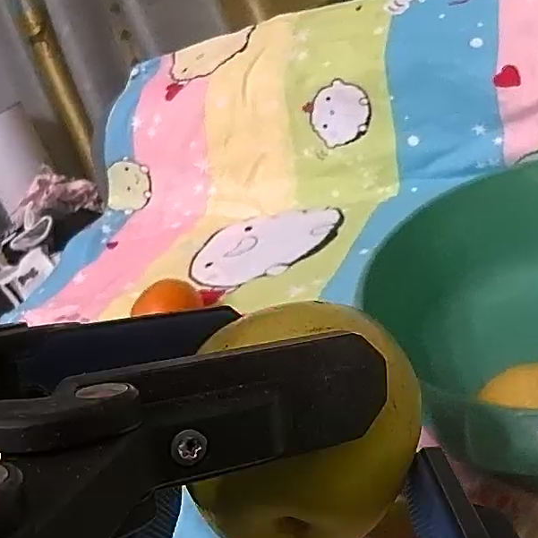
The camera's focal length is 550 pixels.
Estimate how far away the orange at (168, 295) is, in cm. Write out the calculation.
True size ≈ 5.3 cm
Edges: (136, 299), (198, 292)
Apparent size = √((198 - 136)² + (299 - 292)²) = 62 px
Depth = focal length × true size / apparent size = 550 × 5.3 / 62 = 47.0 cm
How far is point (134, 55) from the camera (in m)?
1.090
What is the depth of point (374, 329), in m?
0.117
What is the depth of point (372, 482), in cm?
10.1
